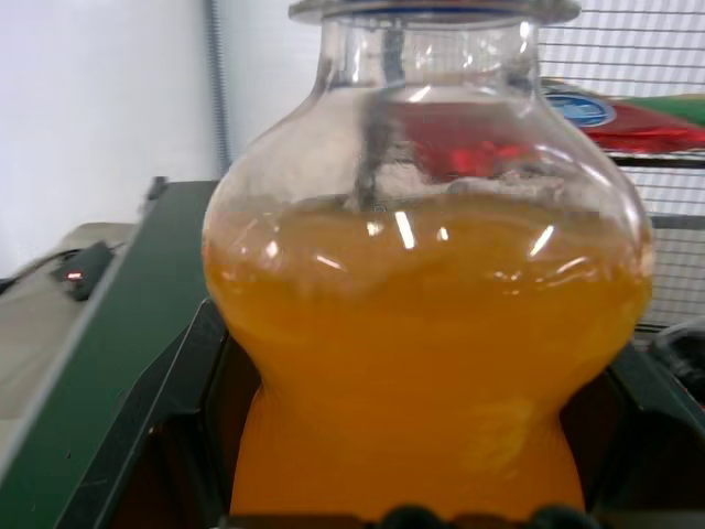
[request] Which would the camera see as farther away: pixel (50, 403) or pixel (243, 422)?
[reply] pixel (50, 403)
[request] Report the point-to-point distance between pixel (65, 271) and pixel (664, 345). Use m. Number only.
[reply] 0.527
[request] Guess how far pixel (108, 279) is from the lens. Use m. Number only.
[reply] 0.377
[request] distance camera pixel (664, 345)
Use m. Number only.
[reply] 0.247
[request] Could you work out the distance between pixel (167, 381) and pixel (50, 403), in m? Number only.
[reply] 0.234
